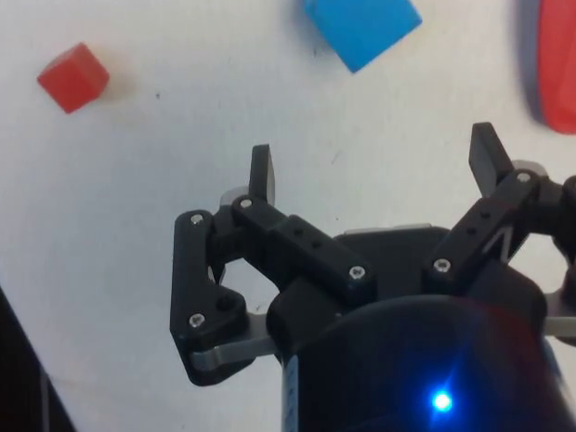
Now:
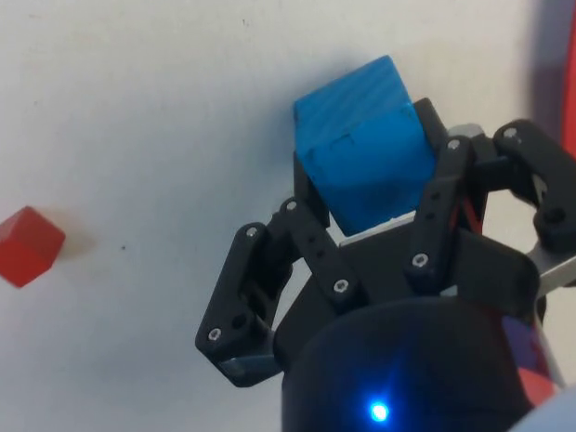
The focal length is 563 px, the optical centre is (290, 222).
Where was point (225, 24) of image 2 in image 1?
out of view
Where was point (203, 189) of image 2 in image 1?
[235, 45]
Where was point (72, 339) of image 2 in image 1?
[101, 183]
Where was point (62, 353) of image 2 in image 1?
[90, 196]
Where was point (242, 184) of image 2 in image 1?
[270, 44]
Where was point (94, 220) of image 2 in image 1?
[137, 64]
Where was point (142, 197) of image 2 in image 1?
[181, 46]
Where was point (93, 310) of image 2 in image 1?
[123, 156]
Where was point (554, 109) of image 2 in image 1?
[541, 2]
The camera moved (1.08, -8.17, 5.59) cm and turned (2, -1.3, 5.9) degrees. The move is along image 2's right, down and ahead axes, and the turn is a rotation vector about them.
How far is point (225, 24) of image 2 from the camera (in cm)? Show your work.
In image 1: out of view, so can't triangulate
Depth by eye ≈ 27.1 cm
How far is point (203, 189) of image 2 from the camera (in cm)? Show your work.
In image 1: (235, 45)
Lens distortion: small
With the camera's turn undone = (235, 45) rotated by (-2, 1.3, -5.9) degrees = (232, 73)
Parallax in y = 73 − 189 = -116 px
Pixels from centre = 73 − 222 = -149 px
Depth = (focal length × move down − pixels from centre × move ahead) / parallax = (563 × (-8.17) − (-149) × 5.59) / (-116) = (-4599.71 − (-832.91)) / (-116) = -3766.8 / (-116) = 32.5 cm
